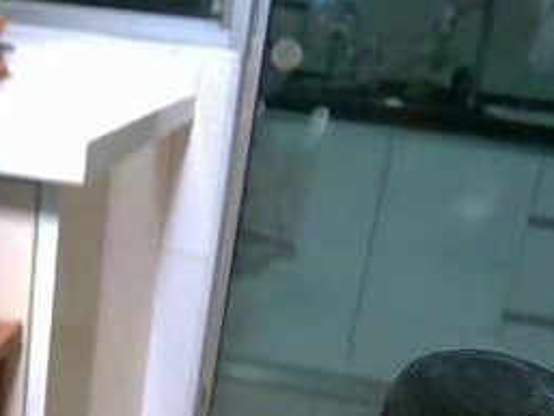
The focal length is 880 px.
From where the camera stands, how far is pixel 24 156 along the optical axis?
630 millimetres

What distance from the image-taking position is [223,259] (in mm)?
1119

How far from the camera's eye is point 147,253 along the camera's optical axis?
1012mm

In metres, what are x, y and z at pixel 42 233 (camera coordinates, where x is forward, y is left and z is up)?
(0.654, 0.180, -0.019)

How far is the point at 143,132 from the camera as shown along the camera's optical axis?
0.80 m

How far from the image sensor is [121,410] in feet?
3.29

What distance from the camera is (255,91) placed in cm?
110.5

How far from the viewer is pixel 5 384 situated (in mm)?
654

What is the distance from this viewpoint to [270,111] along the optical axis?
1230mm

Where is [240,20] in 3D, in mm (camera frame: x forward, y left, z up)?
(1061, 48, 217)

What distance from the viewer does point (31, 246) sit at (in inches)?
25.79
